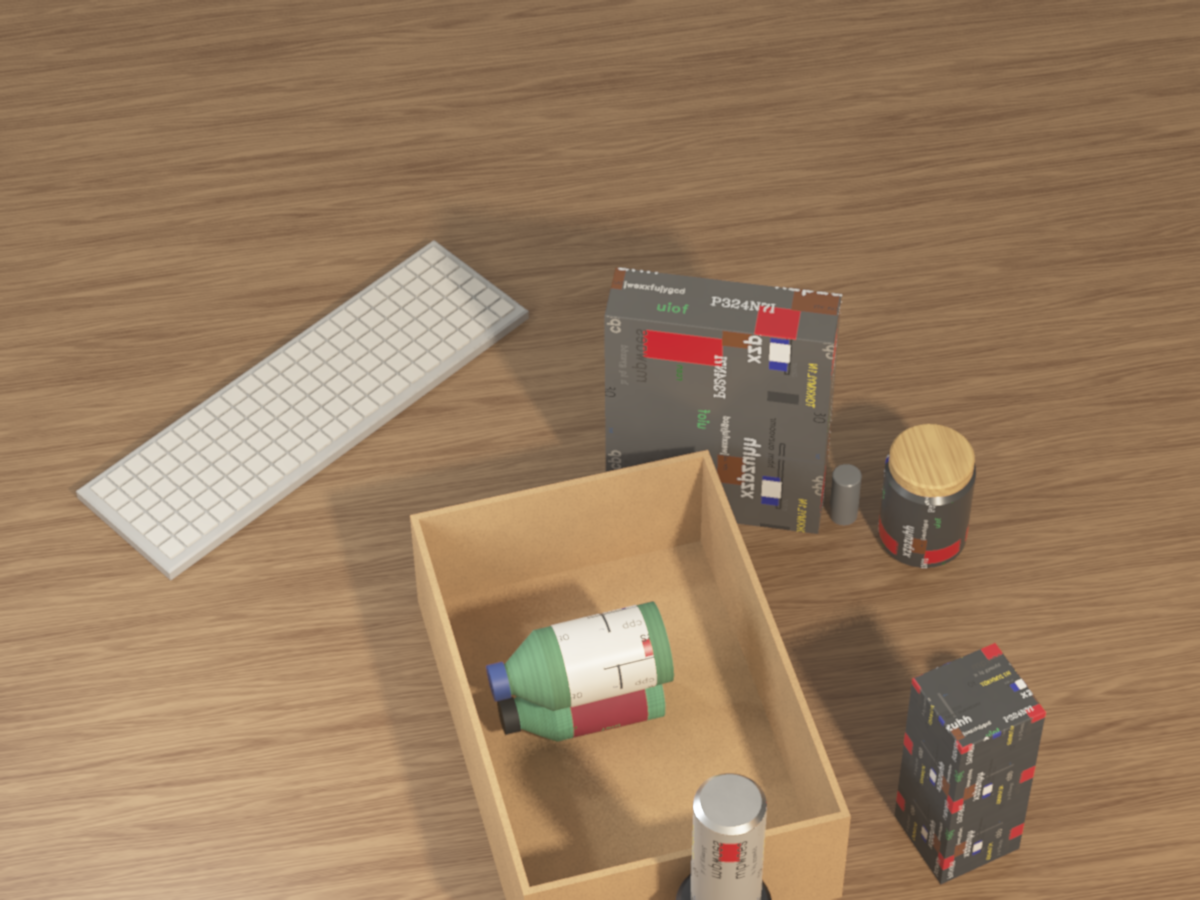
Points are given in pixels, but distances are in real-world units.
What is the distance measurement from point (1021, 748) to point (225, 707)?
67.7cm

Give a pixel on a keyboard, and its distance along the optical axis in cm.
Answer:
(300, 409), 264.3 cm

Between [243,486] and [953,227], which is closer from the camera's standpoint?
[243,486]

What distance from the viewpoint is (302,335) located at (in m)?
2.705

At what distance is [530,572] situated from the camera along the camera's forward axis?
252.9cm

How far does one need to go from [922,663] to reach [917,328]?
38.4cm

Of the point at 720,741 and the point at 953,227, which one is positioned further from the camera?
the point at 953,227

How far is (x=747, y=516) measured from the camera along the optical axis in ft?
8.419

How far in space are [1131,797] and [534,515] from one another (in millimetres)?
549

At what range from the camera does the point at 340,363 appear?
2.678 metres

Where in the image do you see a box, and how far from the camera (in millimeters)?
[725,387], 2438 millimeters

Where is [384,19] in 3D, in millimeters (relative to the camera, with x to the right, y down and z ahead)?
(-222, -444, 3001)

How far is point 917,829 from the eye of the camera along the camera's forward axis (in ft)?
7.687

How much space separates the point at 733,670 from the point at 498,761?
0.218 metres

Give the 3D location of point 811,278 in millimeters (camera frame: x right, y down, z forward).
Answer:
(201, -163, 2765)

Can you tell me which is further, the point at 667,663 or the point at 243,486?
the point at 243,486

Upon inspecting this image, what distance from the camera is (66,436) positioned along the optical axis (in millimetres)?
2647

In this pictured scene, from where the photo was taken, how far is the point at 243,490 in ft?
8.487

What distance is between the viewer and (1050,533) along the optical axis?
8.426 ft
